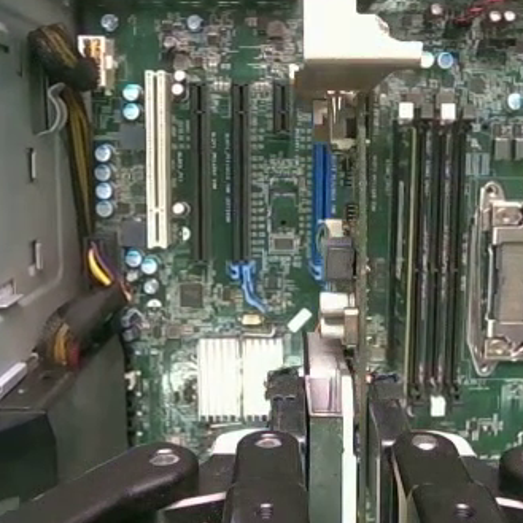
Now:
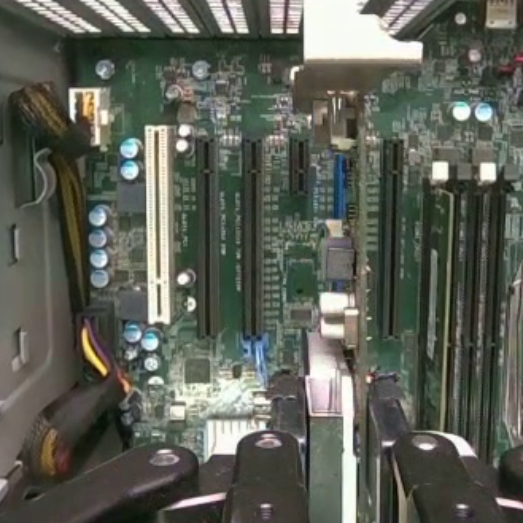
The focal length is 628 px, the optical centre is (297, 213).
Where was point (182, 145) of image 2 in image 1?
[177, 89]
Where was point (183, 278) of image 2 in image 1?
[178, 208]
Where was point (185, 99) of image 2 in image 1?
[180, 49]
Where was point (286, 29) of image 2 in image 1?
out of view
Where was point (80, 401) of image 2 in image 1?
[88, 302]
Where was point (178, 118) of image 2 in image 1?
[174, 65]
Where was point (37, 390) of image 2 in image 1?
[49, 297]
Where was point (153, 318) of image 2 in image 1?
[152, 243]
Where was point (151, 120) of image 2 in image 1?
[151, 66]
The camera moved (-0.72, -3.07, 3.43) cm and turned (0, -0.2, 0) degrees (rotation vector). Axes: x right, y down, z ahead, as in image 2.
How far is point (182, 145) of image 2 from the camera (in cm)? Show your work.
Same point in image 1: (177, 89)
Lens distortion: small
Without the rotation = (177, 89) rotated by (0, 0.2, 0) degrees = (179, 89)
Disparity in y = 89 - 145 = -56 px
Pixels from centre = 89 - 213 = -124 px
Depth = (focal length × move down - pixels from centre × move ahead) / disparity = (628 × (-3.07) - (-124) × 3.43) / (-56) = (-1927.96 - (-425.32)) / (-56) = -1502.64 / (-56) = 26.8 cm
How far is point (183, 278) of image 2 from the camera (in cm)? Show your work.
Same point in image 1: (178, 208)
Lens distortion: small
Without the rotation = (178, 208) rotated by (0, 0.2, 0) degrees = (180, 208)
Disparity in y = 208 - 278 = -70 px
Pixels from centre = 208 - 213 = -5 px
Depth = (focal length × move down - pixels from centre × move ahead) / disparity = (628 × (-3.07) - (-5) × 3.43) / (-70) = (-1927.96 - (-17.15)) / (-70) = -1910.81 / (-70) = 27.3 cm
